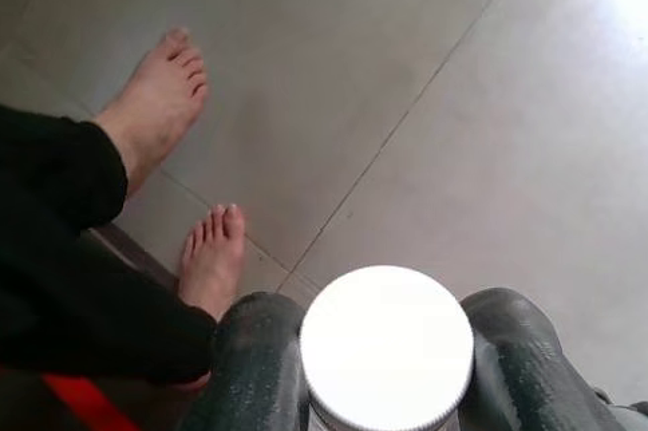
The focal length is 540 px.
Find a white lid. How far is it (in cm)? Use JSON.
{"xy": [386, 340], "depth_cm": 8.2}
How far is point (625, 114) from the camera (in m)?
0.601
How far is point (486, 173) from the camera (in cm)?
63.2
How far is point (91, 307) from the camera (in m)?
0.348
